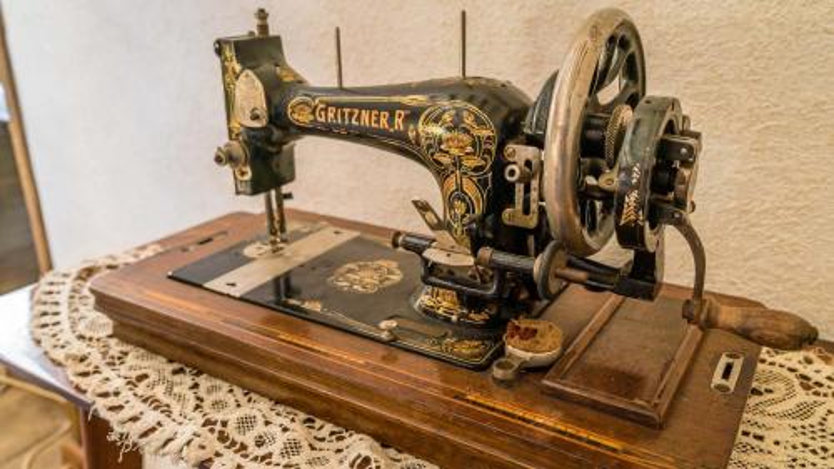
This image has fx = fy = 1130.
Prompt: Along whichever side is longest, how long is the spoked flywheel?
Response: 14.7 cm

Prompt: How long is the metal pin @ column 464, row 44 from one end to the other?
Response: 4.6 cm

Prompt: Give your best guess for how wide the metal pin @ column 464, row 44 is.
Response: 0.3 cm

